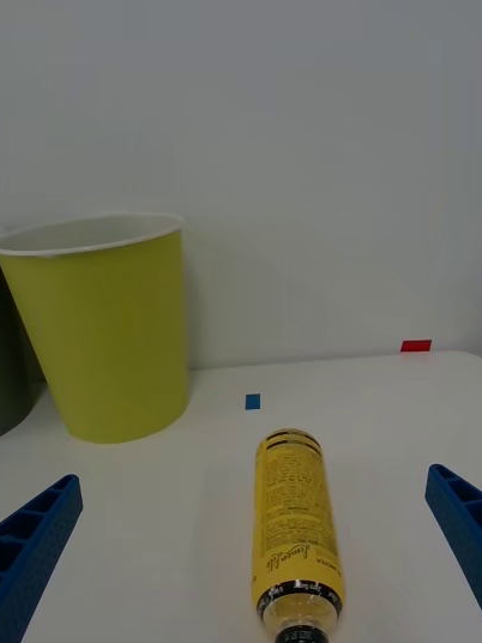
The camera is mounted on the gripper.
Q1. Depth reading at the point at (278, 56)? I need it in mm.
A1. About 545 mm

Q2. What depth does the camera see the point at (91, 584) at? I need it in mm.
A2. About 356 mm

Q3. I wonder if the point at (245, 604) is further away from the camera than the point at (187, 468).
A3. No

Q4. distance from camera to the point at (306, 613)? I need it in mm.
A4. About 278 mm

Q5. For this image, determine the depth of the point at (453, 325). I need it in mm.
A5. About 675 mm

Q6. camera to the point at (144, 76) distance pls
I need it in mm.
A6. About 552 mm

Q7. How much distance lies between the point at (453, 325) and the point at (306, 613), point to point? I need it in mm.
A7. About 510 mm

